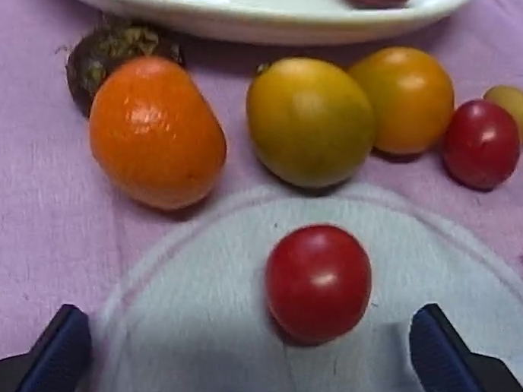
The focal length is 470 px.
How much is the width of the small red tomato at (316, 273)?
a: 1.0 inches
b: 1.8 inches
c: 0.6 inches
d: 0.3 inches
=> a
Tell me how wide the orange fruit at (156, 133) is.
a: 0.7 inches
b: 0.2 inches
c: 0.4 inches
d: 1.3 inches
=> d
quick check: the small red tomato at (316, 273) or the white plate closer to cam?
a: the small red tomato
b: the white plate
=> a
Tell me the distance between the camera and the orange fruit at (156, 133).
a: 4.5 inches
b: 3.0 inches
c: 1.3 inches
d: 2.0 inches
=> a
